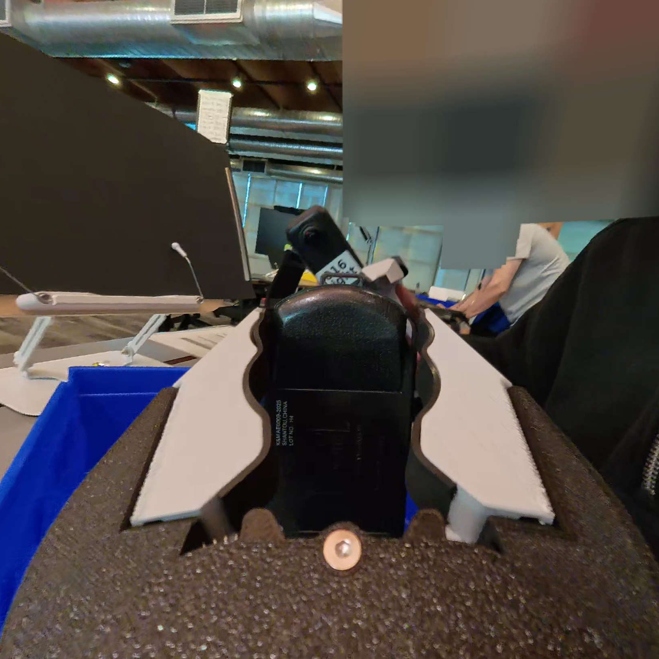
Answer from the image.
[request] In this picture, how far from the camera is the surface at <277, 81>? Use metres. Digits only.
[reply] 4.315
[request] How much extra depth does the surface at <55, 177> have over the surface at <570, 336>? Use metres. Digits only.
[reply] 0.109
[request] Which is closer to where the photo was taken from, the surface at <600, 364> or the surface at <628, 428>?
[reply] surface at <628, 428>
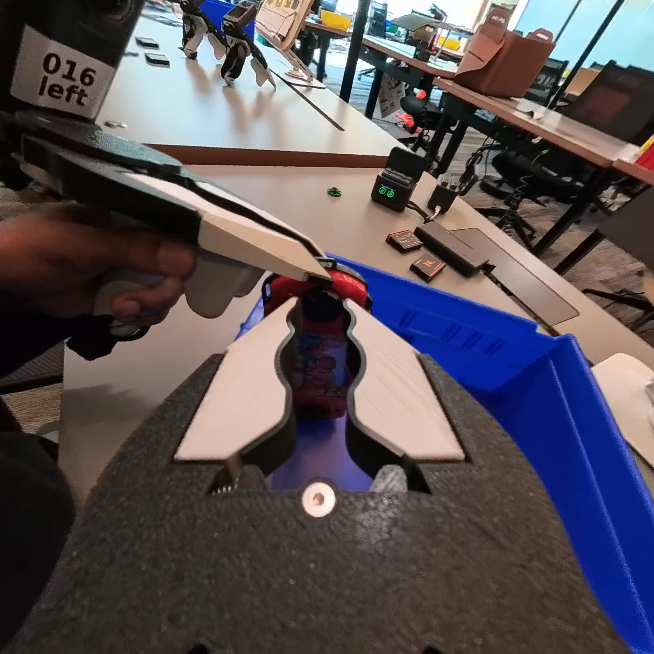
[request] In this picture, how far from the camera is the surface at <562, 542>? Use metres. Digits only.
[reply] 0.050
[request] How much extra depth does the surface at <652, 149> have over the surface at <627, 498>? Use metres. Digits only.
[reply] 0.925
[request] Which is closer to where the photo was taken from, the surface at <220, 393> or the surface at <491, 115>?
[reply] surface at <220, 393>
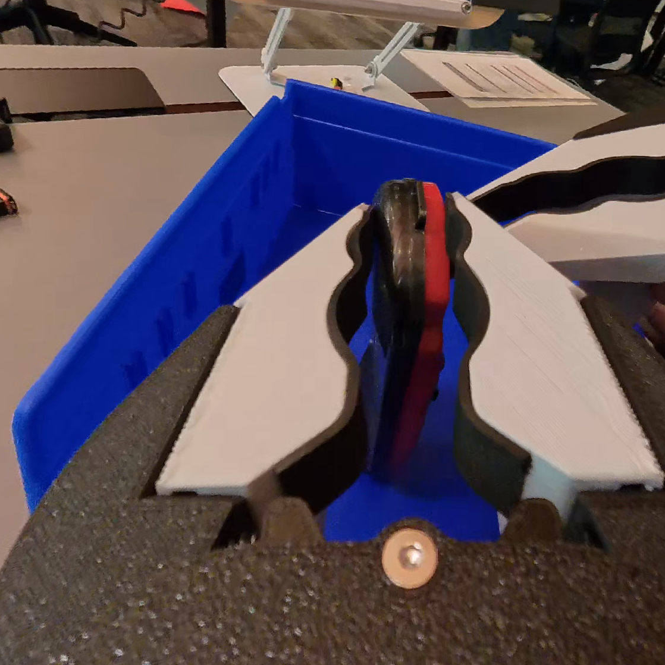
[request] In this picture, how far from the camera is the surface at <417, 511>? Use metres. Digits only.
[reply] 0.245
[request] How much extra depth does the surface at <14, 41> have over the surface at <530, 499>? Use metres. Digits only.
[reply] 2.017
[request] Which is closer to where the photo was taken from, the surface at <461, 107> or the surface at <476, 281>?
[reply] surface at <476, 281>
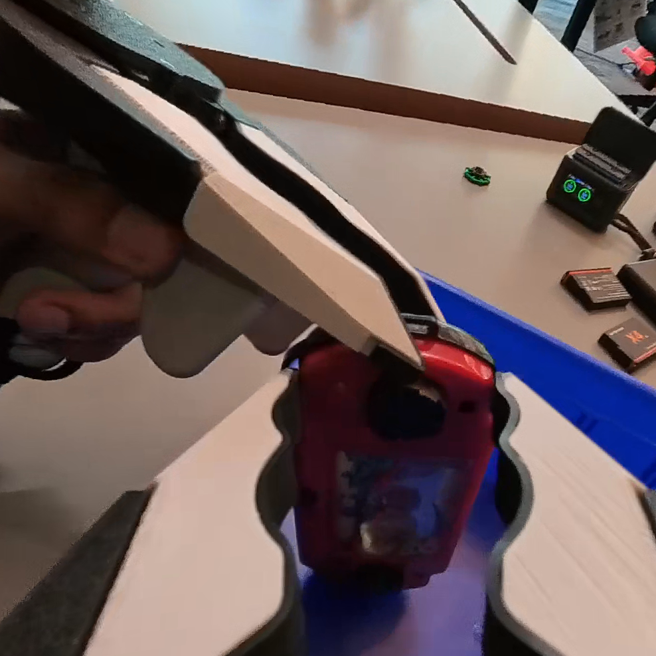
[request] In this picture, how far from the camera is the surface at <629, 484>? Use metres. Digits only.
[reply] 0.084
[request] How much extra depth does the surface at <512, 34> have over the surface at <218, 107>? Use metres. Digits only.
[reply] 0.743
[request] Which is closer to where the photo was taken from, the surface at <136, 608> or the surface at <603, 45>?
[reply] surface at <136, 608>
